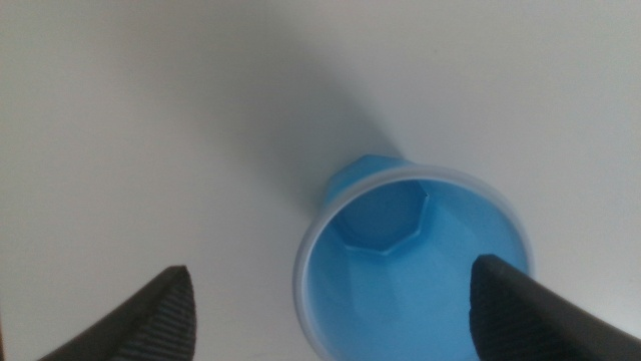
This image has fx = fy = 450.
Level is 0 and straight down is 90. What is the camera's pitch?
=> 78°
